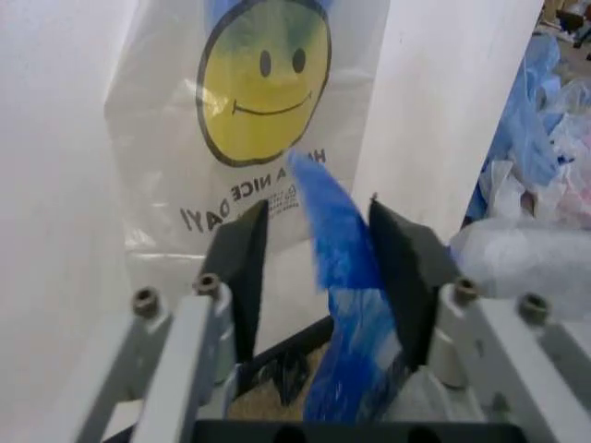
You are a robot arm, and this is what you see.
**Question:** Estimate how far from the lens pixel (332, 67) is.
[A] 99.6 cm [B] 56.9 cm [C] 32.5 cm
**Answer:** C

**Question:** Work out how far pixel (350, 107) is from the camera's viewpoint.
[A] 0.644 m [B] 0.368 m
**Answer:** B

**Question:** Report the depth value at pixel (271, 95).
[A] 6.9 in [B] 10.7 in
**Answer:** B

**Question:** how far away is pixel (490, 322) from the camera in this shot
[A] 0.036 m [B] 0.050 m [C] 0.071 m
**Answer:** C

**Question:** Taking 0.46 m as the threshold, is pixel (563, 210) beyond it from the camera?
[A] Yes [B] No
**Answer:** A

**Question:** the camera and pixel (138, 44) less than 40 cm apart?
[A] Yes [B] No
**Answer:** A

